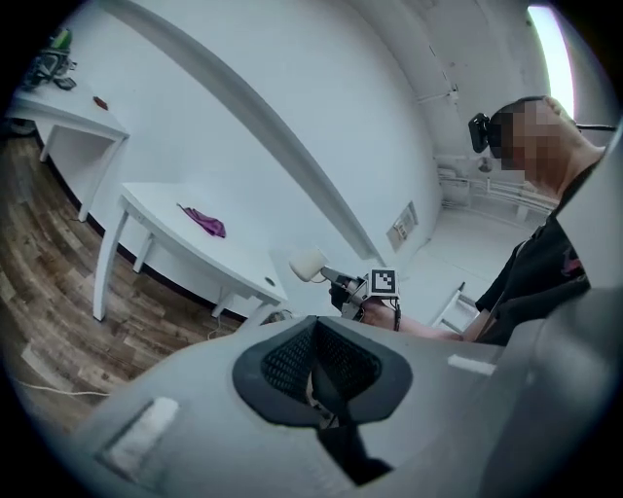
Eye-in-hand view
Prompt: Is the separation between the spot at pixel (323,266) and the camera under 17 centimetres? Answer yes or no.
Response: no

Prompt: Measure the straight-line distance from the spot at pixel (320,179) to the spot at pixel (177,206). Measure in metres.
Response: 0.936 metres

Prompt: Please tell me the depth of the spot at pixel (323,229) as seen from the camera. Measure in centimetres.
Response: 127.0 centimetres

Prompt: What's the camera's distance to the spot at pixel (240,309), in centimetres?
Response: 118.8 centimetres

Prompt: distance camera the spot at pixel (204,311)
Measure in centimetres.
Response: 98.2 centimetres

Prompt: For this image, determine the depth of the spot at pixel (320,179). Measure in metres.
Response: 1.082 metres

